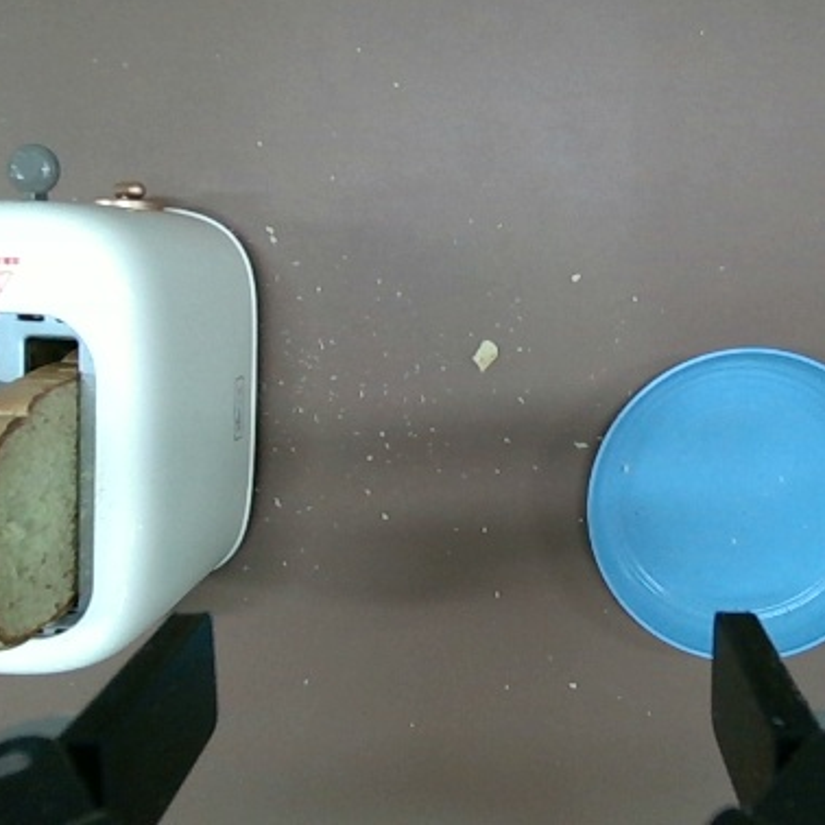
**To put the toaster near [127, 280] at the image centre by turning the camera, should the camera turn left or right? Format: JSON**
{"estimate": "left"}

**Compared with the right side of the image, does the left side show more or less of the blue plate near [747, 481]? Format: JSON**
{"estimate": "less"}

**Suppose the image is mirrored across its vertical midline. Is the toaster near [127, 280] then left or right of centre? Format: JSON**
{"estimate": "right"}

